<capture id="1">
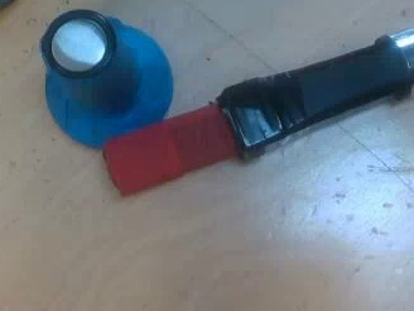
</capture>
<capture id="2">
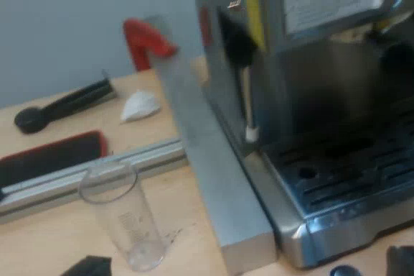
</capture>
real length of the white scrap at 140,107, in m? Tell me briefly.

It's about 0.054 meters long.

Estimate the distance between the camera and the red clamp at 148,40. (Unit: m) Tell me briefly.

I'd say 0.668 meters.

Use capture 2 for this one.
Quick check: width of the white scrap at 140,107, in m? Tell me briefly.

That'd be about 0.038 meters.

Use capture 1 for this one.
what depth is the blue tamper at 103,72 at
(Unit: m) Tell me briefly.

Around 0.248 meters.

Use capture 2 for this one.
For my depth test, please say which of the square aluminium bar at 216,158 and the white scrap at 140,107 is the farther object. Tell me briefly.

The white scrap.

